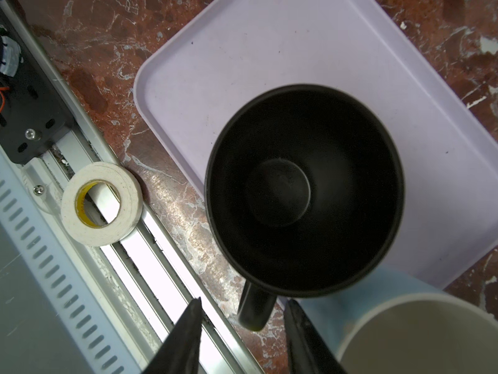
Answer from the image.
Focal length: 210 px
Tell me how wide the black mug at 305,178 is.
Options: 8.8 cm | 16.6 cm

8.8 cm

